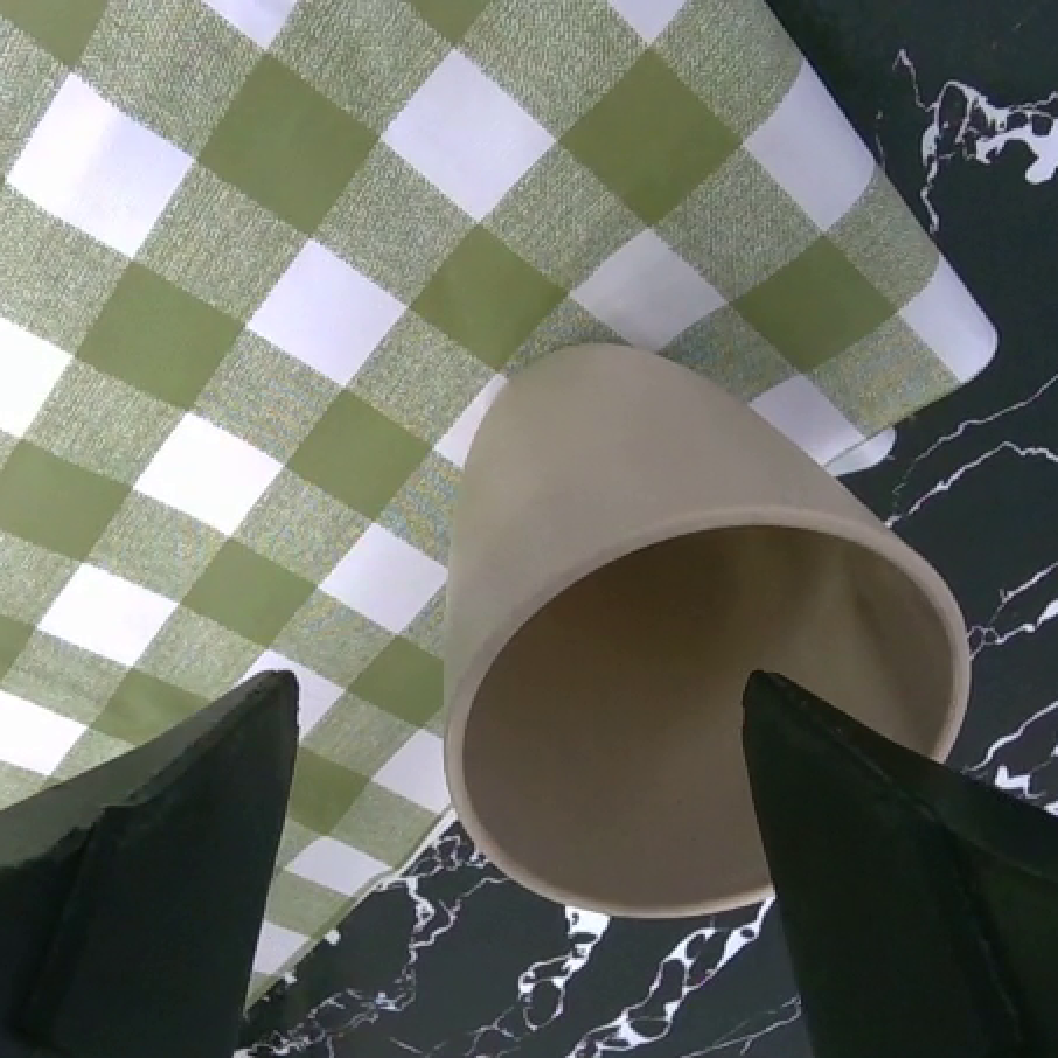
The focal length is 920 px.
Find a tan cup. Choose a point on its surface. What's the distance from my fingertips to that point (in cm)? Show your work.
Where the fingertips would meet: pixel (516, 690), depth ≈ 14.9 cm
Tan cup: pixel (615, 683), depth ≈ 19.4 cm
Forward = object depth − fingertip depth = 19.4 − 14.9 = 4.5 cm
Right of the fingertips ≈ 2.0 cm
Down from the fingertips ≈ 0.4 cm
Total distance = √(forward² + right² + down²) = √(4.5² + 2.0² + 0.4²) = 4.9 cm
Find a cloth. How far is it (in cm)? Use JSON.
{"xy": [162, 293], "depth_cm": 18.7}
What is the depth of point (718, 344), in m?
0.202
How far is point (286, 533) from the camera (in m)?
0.224
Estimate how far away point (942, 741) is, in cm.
14.0
